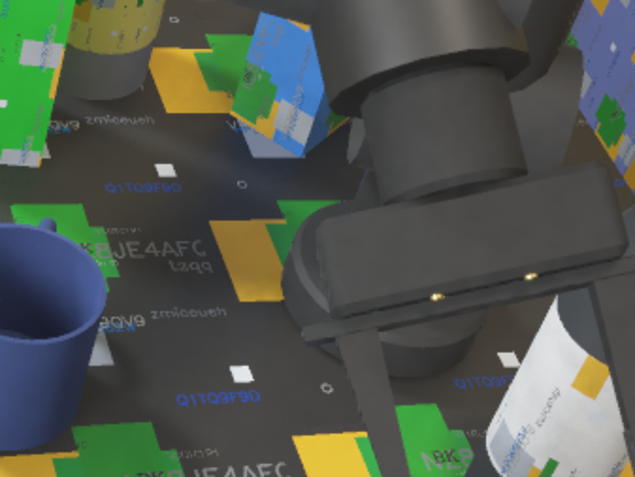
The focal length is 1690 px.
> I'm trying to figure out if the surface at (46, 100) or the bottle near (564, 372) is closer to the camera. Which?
The bottle near (564, 372)
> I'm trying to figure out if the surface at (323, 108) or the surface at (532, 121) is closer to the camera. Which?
The surface at (532, 121)
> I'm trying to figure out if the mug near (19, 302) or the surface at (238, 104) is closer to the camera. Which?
The mug near (19, 302)
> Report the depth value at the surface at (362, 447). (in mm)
986 mm
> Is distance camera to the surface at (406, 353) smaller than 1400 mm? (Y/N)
Y
